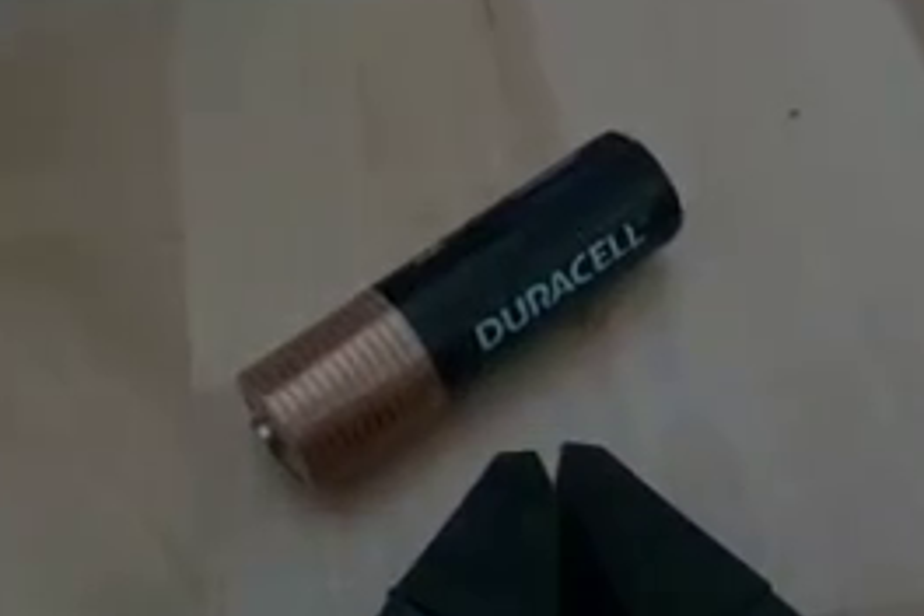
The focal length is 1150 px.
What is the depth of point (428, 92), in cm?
14.1
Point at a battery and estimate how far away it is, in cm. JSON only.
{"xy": [351, 386], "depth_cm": 10.9}
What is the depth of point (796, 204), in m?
0.130
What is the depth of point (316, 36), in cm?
14.7
